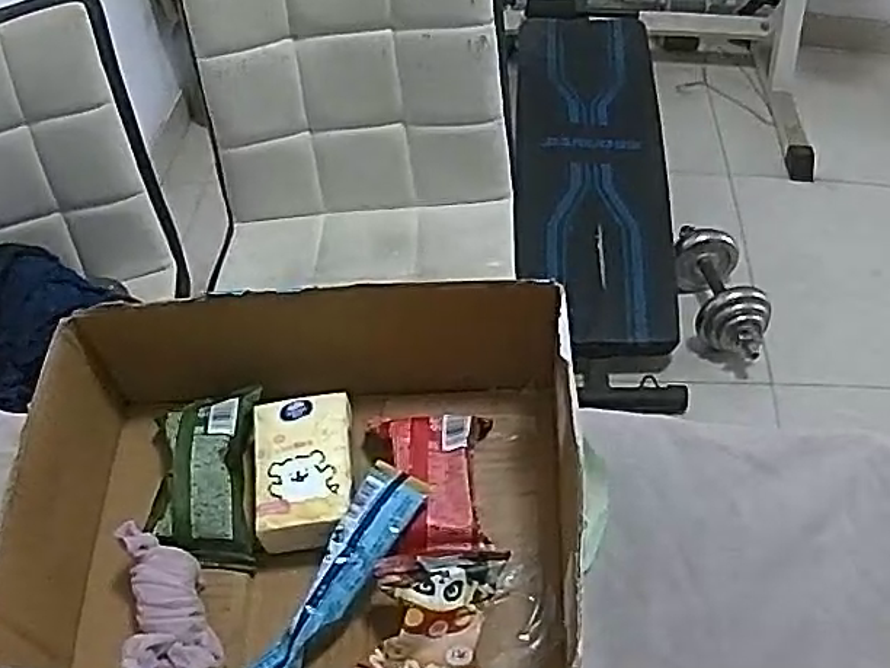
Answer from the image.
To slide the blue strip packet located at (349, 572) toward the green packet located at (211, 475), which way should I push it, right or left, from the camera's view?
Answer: left
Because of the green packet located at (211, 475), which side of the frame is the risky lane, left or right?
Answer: left
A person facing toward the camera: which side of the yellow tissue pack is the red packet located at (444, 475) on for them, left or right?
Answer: left
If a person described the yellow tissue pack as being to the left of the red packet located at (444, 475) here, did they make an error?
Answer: no
